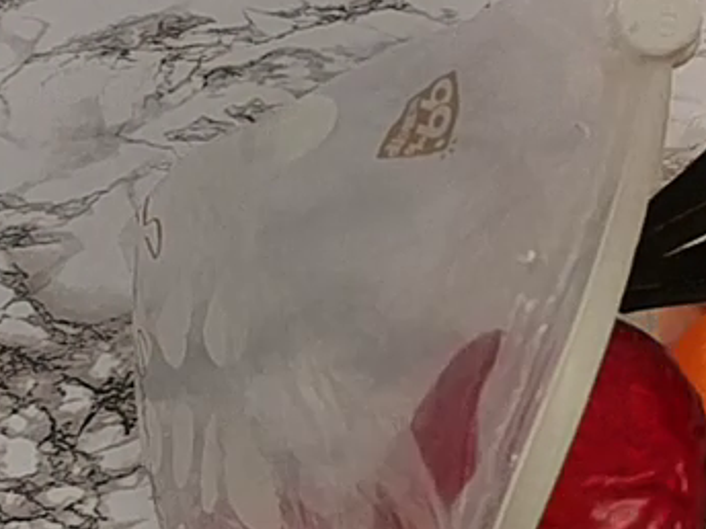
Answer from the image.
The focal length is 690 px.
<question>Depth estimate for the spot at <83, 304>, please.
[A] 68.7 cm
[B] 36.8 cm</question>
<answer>B</answer>
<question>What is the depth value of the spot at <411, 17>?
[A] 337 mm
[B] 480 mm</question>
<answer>B</answer>
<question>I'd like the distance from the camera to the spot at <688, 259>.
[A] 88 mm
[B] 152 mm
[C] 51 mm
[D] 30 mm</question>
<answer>B</answer>
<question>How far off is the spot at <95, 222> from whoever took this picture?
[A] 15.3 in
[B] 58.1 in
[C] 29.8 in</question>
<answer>A</answer>
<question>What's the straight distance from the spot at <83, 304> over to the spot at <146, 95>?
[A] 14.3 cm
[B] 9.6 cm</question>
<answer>A</answer>
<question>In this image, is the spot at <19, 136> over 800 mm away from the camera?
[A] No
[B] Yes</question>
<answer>A</answer>
